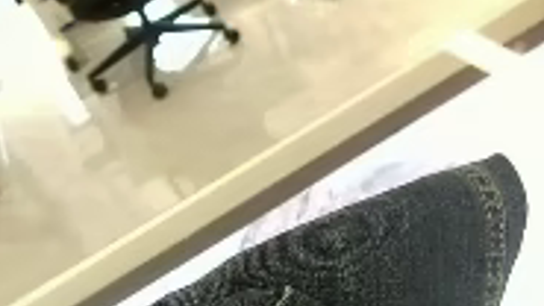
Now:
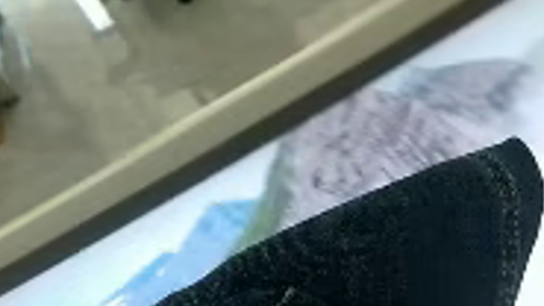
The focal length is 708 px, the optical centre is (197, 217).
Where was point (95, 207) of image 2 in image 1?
[73, 299]
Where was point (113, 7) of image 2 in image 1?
[90, 103]
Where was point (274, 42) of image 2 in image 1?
[245, 134]
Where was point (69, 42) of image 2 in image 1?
[47, 137]
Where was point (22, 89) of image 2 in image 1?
[0, 184]
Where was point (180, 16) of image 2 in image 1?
[155, 110]
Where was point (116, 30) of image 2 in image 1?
[92, 125]
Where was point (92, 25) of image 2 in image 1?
[69, 120]
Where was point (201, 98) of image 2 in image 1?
[179, 191]
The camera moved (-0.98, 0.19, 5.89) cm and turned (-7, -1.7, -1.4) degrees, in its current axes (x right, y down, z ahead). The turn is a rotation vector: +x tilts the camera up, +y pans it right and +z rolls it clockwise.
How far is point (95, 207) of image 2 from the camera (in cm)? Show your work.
Match in image 1: (73, 299)
Lens distortion: small
With the camera's turn undone = (73, 299) rotated by (7, 1.7, 1.4) degrees = (94, 209)
Disparity in y = 209 - 207 = 2 px, too small to triangulate
Depth by eye ≈ 85.0 cm
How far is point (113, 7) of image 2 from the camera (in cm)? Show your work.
Match in image 1: (90, 103)
Lens distortion: small
With the camera's turn undone = (90, 103) rotated by (7, 1.7, 1.4) degrees = (113, 10)
Disparity in y = 10 - 7 = 3 px, too small to triangulate
Depth by eye ≈ 325.8 cm
